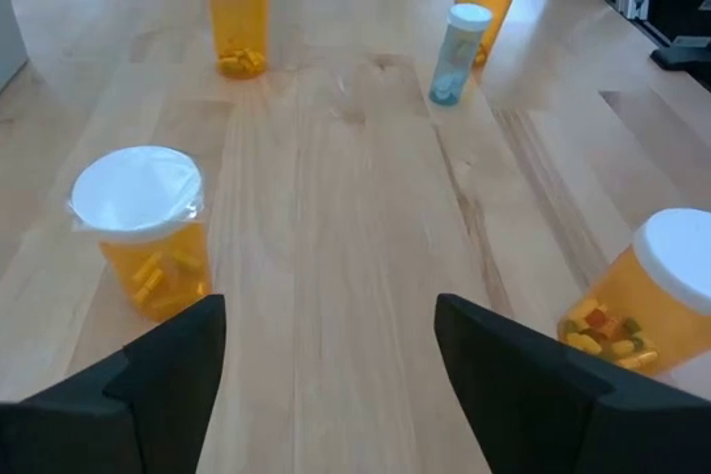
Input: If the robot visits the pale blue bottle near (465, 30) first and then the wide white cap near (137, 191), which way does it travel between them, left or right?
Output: Left.
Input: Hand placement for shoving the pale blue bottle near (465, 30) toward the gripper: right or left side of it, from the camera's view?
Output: Right.
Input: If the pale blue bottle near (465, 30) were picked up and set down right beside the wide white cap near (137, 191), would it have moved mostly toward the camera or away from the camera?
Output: Toward the camera.
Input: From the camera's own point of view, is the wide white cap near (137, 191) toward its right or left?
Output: Left.
